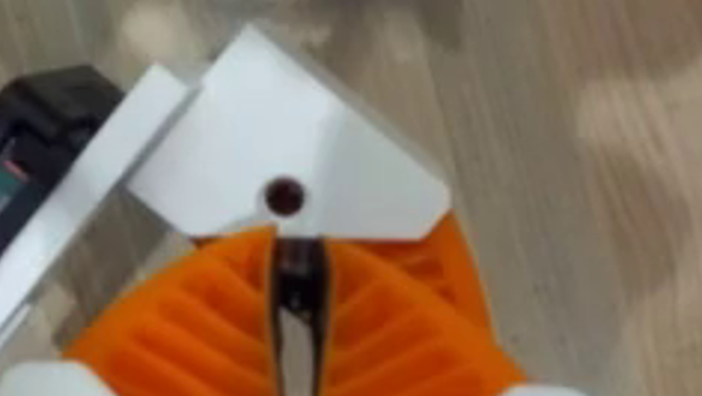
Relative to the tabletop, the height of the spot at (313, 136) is 0.176 m.
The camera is 0.383 m above the tabletop.
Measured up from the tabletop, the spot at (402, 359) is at 0.273 m.
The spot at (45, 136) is 0.190 m above the tabletop.
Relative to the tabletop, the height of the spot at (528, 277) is 0.000 m.
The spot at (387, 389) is 0.277 m above the tabletop.
